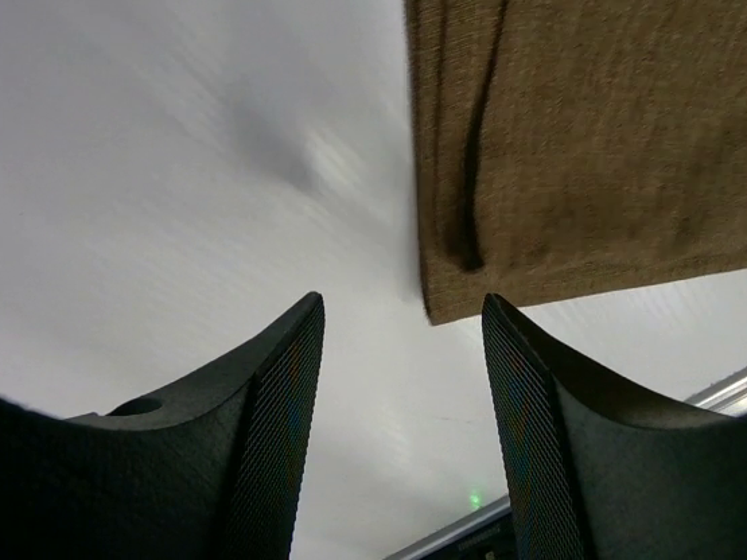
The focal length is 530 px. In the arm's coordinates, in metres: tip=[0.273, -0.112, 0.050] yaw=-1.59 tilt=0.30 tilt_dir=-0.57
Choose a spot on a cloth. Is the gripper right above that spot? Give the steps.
Cloth: pixel (629, 76)
Going straight down, the gripper lands at: (383, 225)
Offset right in the picture: about 0.076 m
Offset up in the picture: about 0.049 m
Picture right, in the arm's axes = (cos(yaw), sin(yaw)) = (cos(-1.59), sin(-1.59)) = (-0.019, -1.000)
Picture up, in the arm's axes = (-sin(yaw), cos(yaw)) = (1.000, -0.019)
Move = offset right * picture right + offset up * picture up = 0.076 * (-0.019, -1.000) + 0.049 * (1.000, -0.019) = (0.048, -0.077) m
Target = tip + move = (0.273, -0.112) + (0.048, -0.077) = (0.321, -0.189) m
Distance to move = sqrt(0.048^2 + (-0.077)^2) = 0.091 m
Lined up (within 0.02 m)? 0.091 >= 0.02, so no
